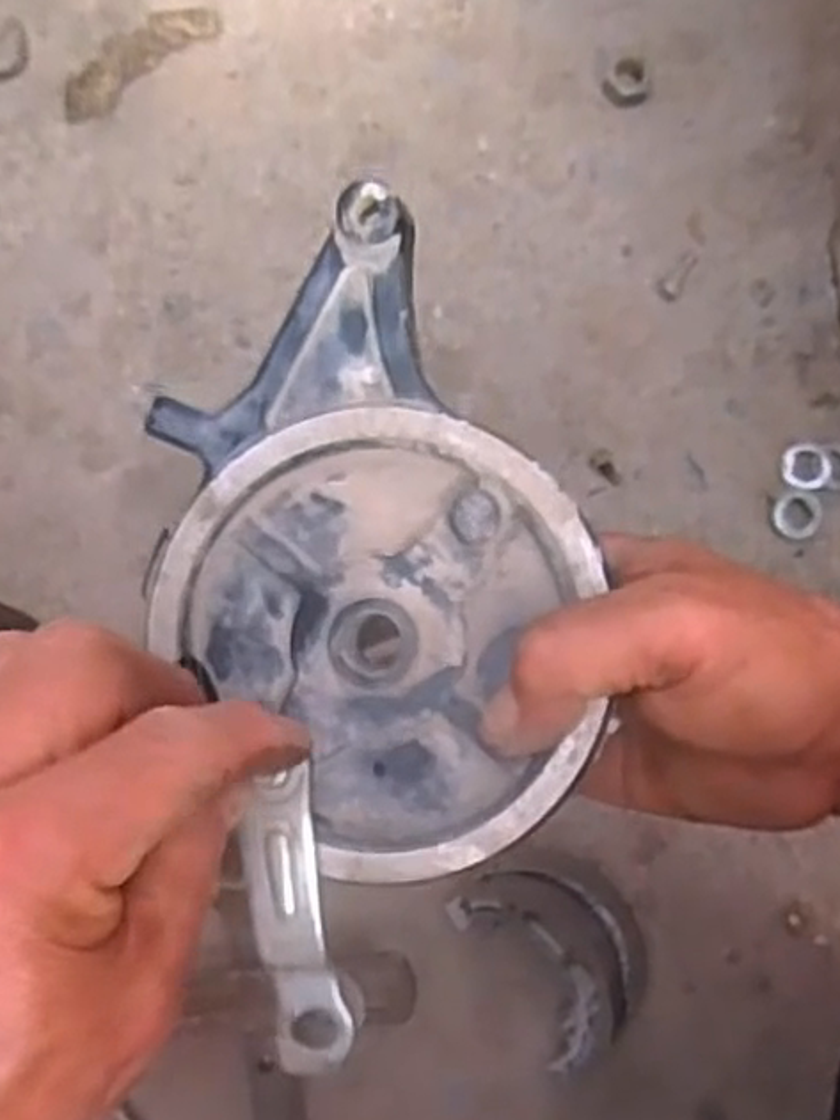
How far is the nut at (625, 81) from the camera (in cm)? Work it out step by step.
Edges: (625, 55), (625, 107)
Actual size across the line of sight ~ 2.7 cm
Size in pixels = 107 - 55 = 52 px
Focal length ~ 1190 px
Depth = focal length * actual size / size in pixels = 1190 * 2.7 / 52 = 61.8 cm
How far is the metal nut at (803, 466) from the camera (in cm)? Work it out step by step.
Edges: (780, 466), (832, 466)
Actual size across the line of sight ~ 2.6 cm
Size in pixels = 832 - 780 = 52 px
Depth = focal length * actual size / size in pixels = 1190 * 2.6 / 52 = 59.5 cm
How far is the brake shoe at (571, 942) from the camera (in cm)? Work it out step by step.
Edges: (479, 874), (599, 1055)
Actual size across the line of sight ~ 9.7 cm
Size in pixels = sqrt((599 - 479)**2 + (1055 - 874)**2) = 217 px
Depth = focal length * actual size / size in pixels = 1190 * 9.7 / 217 = 53.2 cm
